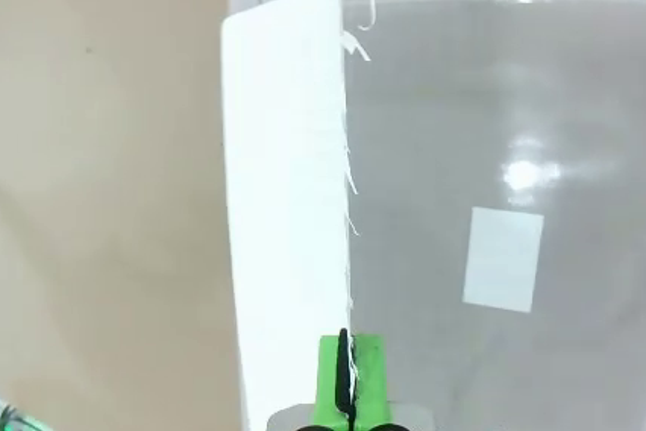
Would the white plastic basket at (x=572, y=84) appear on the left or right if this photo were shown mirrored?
left
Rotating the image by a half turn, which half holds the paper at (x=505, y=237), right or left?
left
